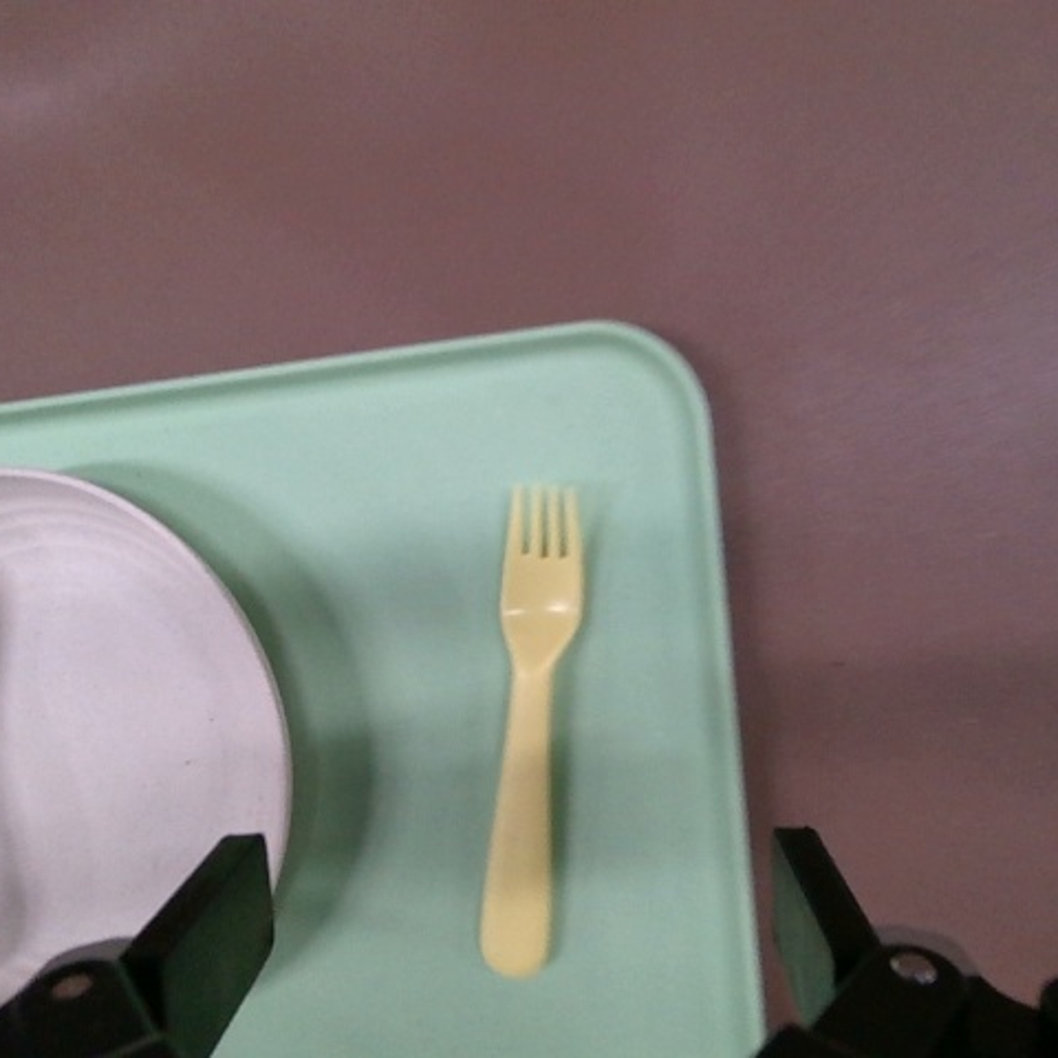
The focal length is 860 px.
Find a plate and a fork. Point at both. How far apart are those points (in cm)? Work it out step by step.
Plate: pixel (115, 739), depth ≈ 29.3 cm
Fork: pixel (541, 585), depth ≈ 26.4 cm
Difference across the image ≈ 15.9 cm
Depth difference = 29.3 − 26.4 = 2.9 cm
Distance = √(difference across the image² + depth difference²) = √(15.9² + 2.9²) = 16.2 cm
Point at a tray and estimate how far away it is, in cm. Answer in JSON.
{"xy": [340, 486], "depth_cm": 27.7}
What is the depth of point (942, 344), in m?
0.24
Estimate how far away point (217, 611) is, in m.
0.28
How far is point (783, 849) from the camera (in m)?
0.14
